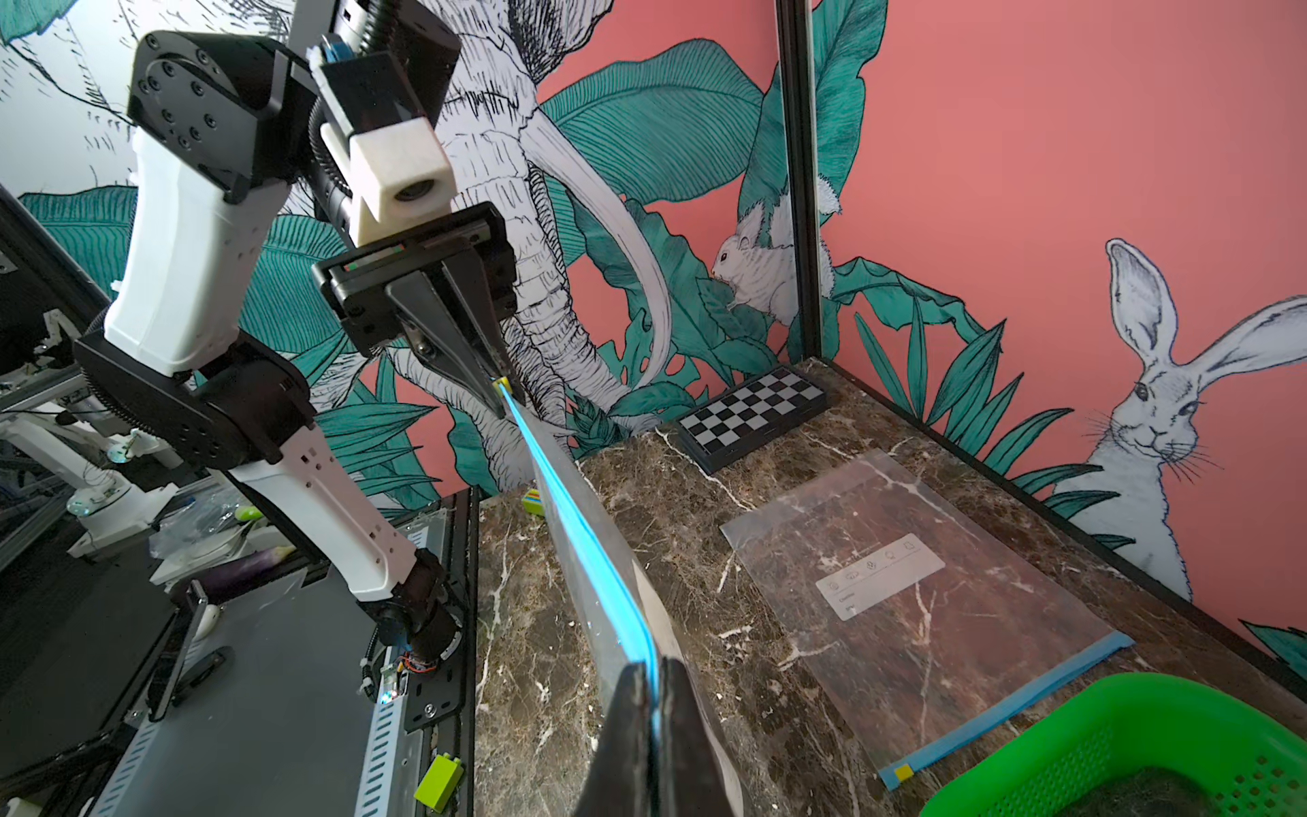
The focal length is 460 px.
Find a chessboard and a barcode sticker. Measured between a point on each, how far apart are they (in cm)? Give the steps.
Chessboard: at (773, 401), depth ≈ 78.1 cm
Barcode sticker: at (887, 571), depth ≈ 54.1 cm
Offset in the image plane ≈ 20.8 cm
Depth offset = 78.1 - 54.1 = 24.0 cm
Total distance = √(offset in the image plane² + depth offset²) = √(20.8² + 24.0²) = 31.8 cm
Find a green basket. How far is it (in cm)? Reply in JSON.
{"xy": [1146, 719], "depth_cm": 32.6}
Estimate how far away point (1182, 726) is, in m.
0.319
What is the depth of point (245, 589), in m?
0.809
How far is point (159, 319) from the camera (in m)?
0.317
